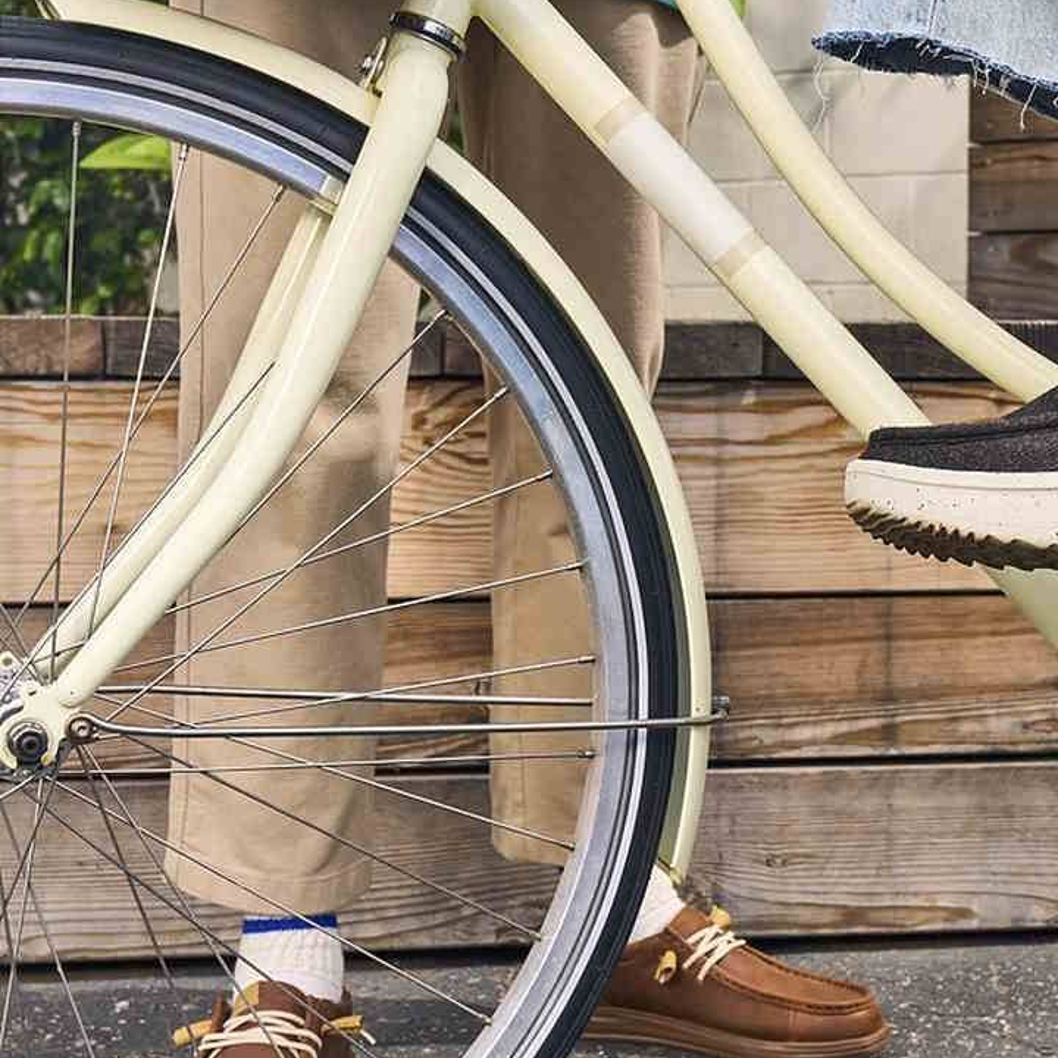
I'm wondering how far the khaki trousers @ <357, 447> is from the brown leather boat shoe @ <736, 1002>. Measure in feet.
1.4 ft
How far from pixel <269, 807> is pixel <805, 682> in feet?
1.7 ft
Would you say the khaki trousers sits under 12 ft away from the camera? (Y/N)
Y
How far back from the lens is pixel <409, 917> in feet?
6.8 ft
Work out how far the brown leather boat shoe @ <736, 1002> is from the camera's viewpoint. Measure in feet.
6.3 ft
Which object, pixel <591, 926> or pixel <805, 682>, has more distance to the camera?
Pixel <805, 682>
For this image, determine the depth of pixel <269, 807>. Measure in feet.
5.6 ft
